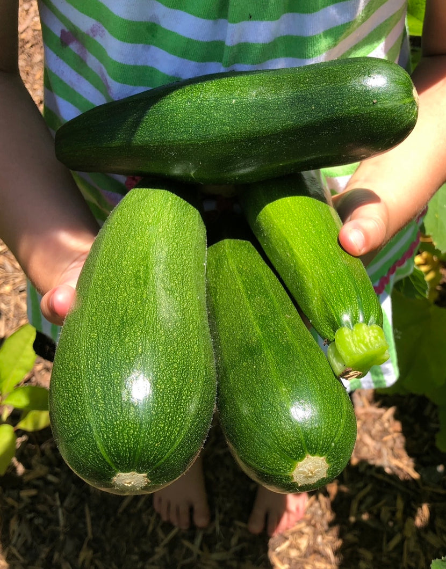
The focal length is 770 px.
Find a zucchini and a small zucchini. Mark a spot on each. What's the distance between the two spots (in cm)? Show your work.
Zucchini: at (246, 122), depth ≈ 49.4 cm
Small zucchini: at (136, 349), depth ≈ 45.2 cm
Gap in the image plane ≈ 15.7 cm
Depth gap = 49.4 - 45.2 = 4.2 cm
Total distance = √(gap in the image plane² + depth gap²) = √(15.7² + 4.2²) = 16.3 cm
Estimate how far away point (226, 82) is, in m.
0.500
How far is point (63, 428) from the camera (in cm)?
45.5
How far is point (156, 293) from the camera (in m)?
0.470
